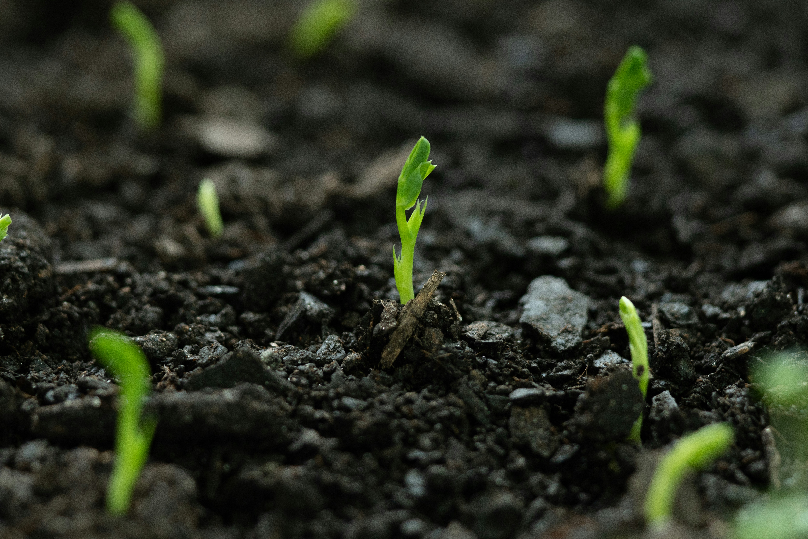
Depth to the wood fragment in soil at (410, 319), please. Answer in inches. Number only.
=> 5.2
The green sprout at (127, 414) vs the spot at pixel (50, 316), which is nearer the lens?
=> green sprout at (127, 414)
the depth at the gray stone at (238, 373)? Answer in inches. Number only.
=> 4.9
